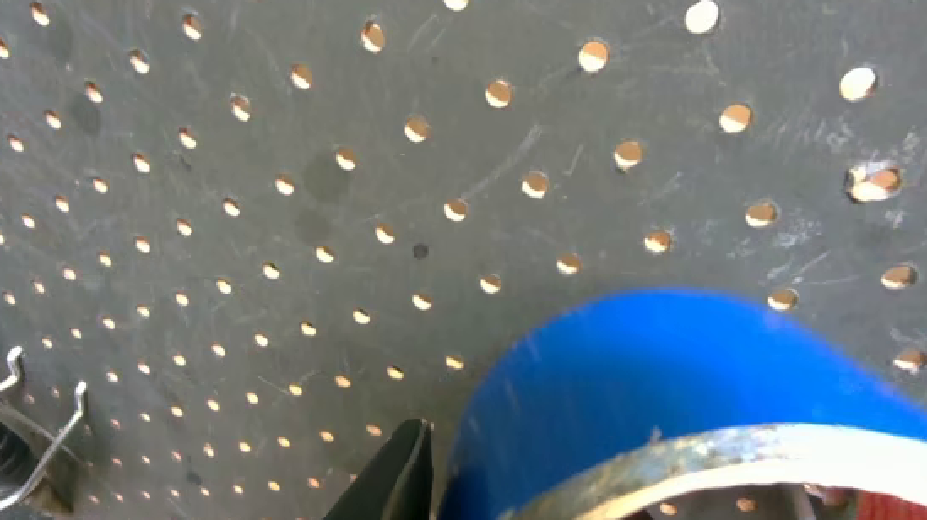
Q: how far is the pegboard at (x=316, y=159) off the gripper centerline, left or right? (in cm)
A: Roughly 3.8cm to the left for the pegboard at (x=316, y=159).
Q: What's the forward offset of the pegboard at (x=316, y=159) from the fingertips along the tool axis? (in cm)
A: The pegboard at (x=316, y=159) is 4.4cm ahead.
